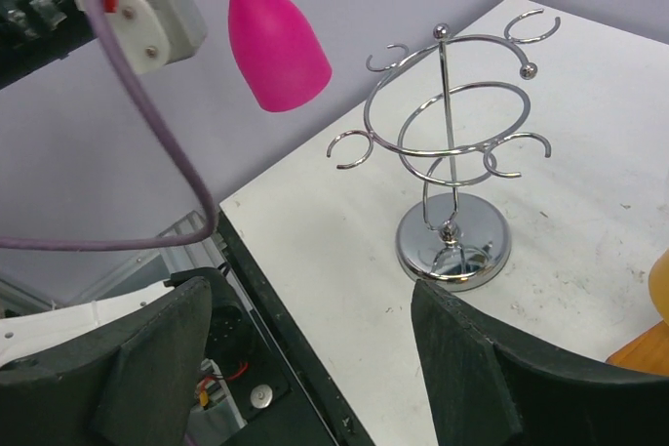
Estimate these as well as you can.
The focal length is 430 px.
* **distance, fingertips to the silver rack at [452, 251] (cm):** 43.1
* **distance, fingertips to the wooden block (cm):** 43.1
